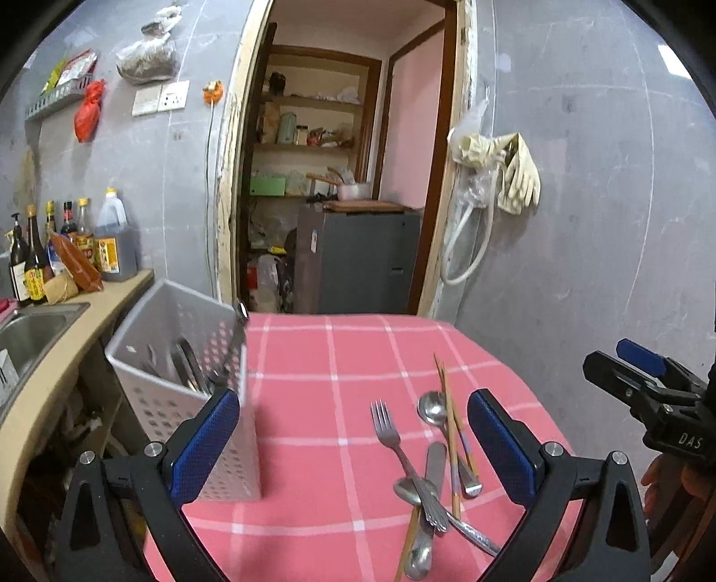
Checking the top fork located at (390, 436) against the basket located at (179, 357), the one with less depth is the basket.
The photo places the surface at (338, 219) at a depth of 113.1 cm.
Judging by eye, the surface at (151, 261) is 63.4 cm from the camera.
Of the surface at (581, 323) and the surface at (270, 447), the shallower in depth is the surface at (270, 447).
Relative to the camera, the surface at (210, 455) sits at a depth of 7.5 cm.
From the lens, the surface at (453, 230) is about 85.3 cm away.
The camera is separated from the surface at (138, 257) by 61.2 cm.
